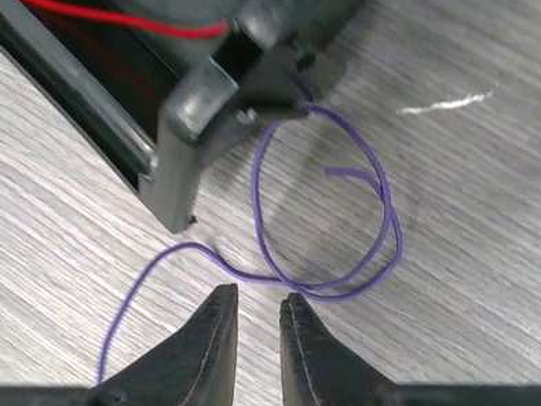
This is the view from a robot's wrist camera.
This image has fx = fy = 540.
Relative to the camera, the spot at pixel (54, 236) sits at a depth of 20.0 cm.
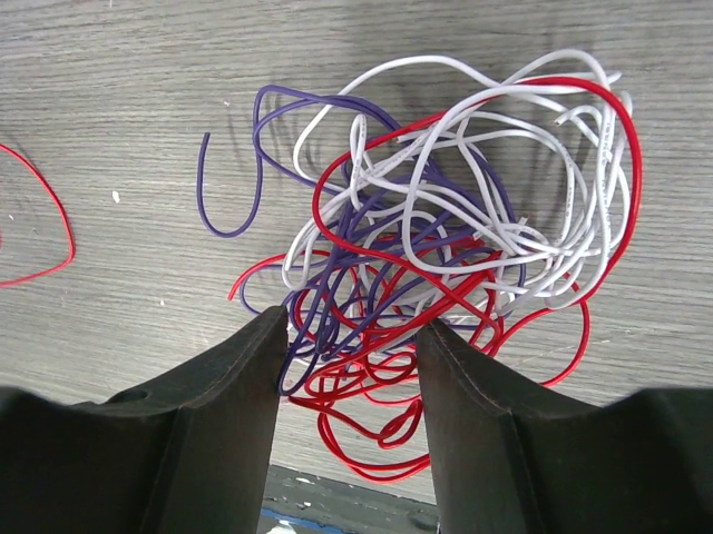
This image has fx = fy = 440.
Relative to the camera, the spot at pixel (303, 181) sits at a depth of 16.8 cm.
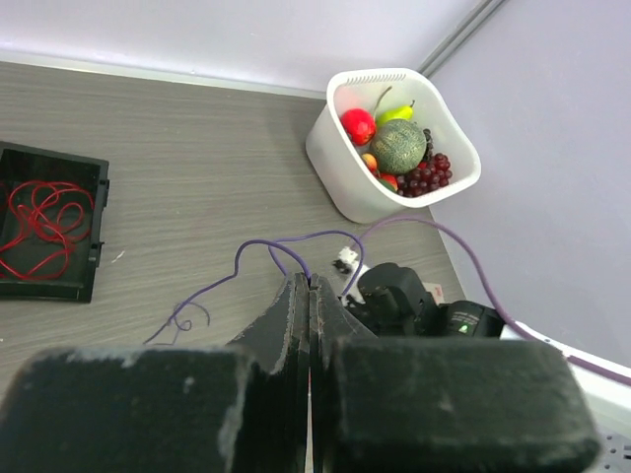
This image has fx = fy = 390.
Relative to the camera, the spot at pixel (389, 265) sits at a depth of 45.7 cm.
